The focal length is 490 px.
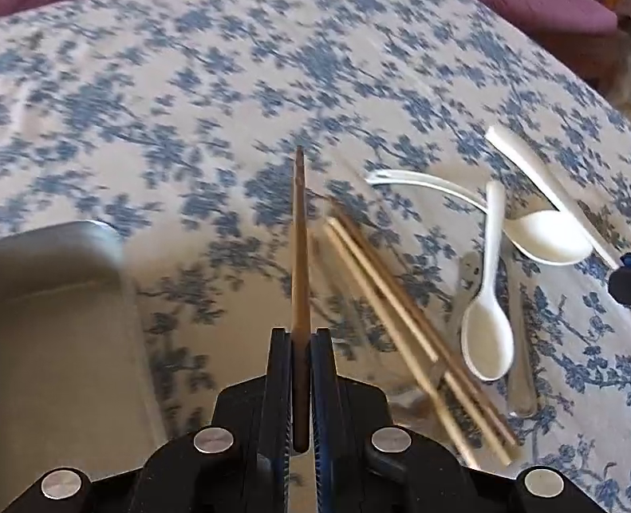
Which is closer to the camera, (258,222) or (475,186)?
(258,222)

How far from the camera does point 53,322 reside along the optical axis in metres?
0.261

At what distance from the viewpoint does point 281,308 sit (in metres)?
0.289

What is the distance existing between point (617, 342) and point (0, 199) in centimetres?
46.1

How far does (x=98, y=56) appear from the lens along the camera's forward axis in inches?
18.01

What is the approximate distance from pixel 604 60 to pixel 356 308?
4.070 ft

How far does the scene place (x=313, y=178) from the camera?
1.187 feet

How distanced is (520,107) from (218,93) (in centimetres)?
30.3

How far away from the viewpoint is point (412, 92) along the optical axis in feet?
1.476

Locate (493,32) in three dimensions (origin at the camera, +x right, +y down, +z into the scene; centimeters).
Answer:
(24.0, -29.4, 57.4)

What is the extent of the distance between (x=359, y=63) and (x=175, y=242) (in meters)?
0.288

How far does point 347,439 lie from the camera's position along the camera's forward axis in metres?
0.085

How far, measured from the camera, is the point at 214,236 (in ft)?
1.045

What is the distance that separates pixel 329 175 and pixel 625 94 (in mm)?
1641

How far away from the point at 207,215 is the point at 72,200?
105 mm

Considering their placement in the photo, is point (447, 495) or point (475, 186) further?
point (475, 186)

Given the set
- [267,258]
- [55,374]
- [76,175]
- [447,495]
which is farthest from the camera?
[76,175]

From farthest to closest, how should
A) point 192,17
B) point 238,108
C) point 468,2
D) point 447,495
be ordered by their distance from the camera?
point 468,2, point 192,17, point 238,108, point 447,495

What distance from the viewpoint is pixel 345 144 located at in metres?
0.389

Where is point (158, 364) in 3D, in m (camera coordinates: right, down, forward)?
(-0.086, 0.060, 0.258)

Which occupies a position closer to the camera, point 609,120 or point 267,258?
point 267,258

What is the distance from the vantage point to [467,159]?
15.47 inches

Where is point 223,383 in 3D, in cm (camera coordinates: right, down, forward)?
(-4.9, 6.9, 25.6)
